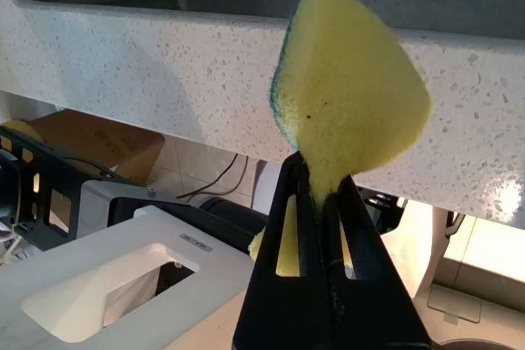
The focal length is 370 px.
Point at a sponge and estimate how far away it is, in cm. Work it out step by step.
Pixel: (348, 81)
Opposite edges: (286, 34), (384, 164)
Size in the image = √((384 − 286)² + (164 − 34)²) = 163 px
True size ≈ 5.7 cm
Distance from the camera = focal length × true size ÷ size in the image = 370 × 5.7 ÷ 163 = 12.9 cm
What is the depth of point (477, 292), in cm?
120.4
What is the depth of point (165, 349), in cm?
26.2
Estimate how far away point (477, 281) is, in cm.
119.2
